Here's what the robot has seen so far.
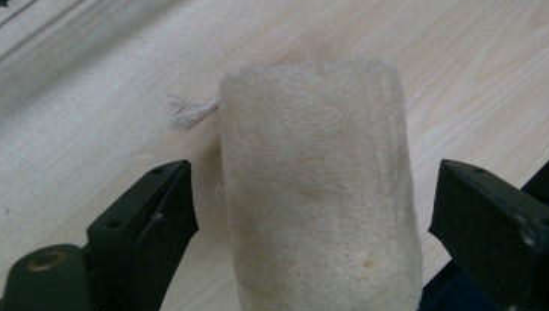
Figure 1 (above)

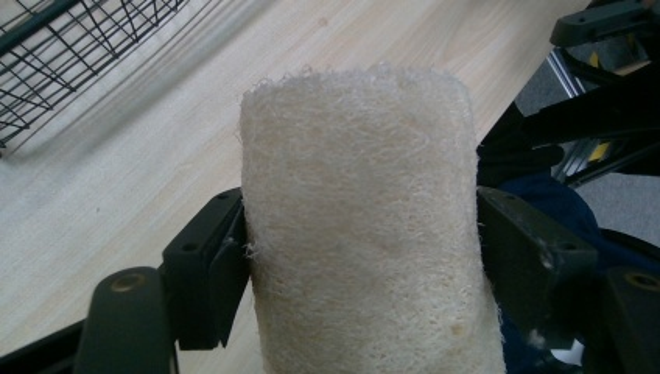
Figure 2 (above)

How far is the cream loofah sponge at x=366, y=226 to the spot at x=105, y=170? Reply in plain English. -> The vector from the cream loofah sponge at x=366, y=226 to the spot at x=105, y=170 has a length of 6.5 in.
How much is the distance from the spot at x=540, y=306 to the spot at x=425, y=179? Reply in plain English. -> The spot at x=540, y=306 and the spot at x=425, y=179 are 1.3 in apart.
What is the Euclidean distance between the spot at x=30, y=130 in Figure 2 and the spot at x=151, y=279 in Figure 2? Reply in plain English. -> As the crow flies, the spot at x=30, y=130 in Figure 2 to the spot at x=151, y=279 in Figure 2 is 6.1 in.
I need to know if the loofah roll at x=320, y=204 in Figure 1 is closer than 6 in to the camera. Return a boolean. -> True
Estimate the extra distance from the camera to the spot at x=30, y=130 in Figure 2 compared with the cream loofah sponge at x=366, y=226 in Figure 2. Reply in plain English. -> Depth-wise, the spot at x=30, y=130 in Figure 2 exceeds the cream loofah sponge at x=366, y=226 in Figure 2 by 3.6 in.
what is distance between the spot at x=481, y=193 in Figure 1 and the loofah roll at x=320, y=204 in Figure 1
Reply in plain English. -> Straight-line distance, the spot at x=481, y=193 in Figure 1 to the loofah roll at x=320, y=204 in Figure 1: 1.5 in.
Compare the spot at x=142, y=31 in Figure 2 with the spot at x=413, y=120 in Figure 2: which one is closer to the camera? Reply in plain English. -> When the spot at x=142, y=31 in Figure 2 and the spot at x=413, y=120 in Figure 2 are compared by distance to the camera, the closer is the spot at x=413, y=120 in Figure 2.
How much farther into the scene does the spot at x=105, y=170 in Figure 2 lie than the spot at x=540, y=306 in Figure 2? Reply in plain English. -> The difference in camera distance, the spot at x=105, y=170 in Figure 2 minus the spot at x=540, y=306 in Figure 2, is 4.3 in.
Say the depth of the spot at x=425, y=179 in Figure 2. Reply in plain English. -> From where the picture was taken, the spot at x=425, y=179 in Figure 2 is about 2.8 in away.
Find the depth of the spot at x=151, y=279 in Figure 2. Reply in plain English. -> The camera sees the spot at x=151, y=279 in Figure 2 at a depth of 2.5 in.
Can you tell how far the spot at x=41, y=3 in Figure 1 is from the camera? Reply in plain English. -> The spot at x=41, y=3 in Figure 1 lies at roughly 4.3 in from the camera.
